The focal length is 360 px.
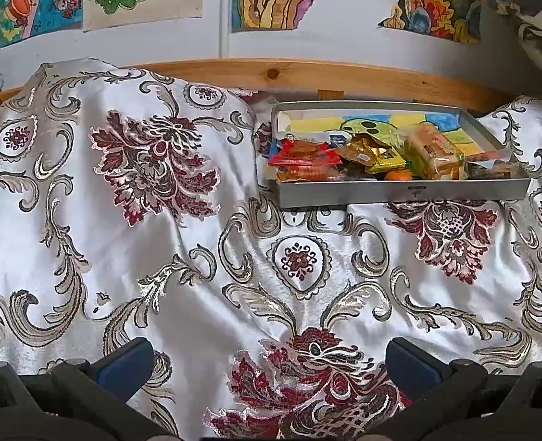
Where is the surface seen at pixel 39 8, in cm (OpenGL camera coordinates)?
(-50.5, 48.5, -57.0)

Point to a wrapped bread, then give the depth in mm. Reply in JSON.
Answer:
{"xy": [434, 156], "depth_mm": 407}

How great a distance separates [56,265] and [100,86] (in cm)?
25.2

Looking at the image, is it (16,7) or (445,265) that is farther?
(16,7)

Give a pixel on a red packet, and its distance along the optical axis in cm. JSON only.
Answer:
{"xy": [304, 155], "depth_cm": 43.9}

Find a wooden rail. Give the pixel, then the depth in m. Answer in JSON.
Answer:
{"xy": [314, 72], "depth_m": 0.604}

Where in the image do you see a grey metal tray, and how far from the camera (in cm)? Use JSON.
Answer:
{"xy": [403, 193], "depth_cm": 41.2}

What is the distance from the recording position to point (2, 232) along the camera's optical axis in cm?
26.6

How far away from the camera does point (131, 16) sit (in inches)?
23.73

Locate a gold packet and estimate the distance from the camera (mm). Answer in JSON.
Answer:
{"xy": [375, 149], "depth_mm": 455}

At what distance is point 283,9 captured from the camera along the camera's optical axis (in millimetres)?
611

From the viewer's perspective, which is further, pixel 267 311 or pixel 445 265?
pixel 445 265

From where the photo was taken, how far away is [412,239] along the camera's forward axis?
37.2 centimetres

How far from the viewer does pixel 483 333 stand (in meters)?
0.270

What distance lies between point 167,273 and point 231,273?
0.071 metres

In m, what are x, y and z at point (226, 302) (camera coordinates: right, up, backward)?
(-0.037, -0.066, -0.288)

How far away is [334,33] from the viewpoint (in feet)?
2.076

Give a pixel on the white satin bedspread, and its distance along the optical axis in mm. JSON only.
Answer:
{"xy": [131, 260], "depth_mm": 298}

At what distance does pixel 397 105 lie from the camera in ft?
1.969

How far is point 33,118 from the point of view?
1.182 ft

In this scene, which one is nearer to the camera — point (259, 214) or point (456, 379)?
point (456, 379)

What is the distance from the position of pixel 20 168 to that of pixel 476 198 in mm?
551

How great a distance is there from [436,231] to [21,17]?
0.916m
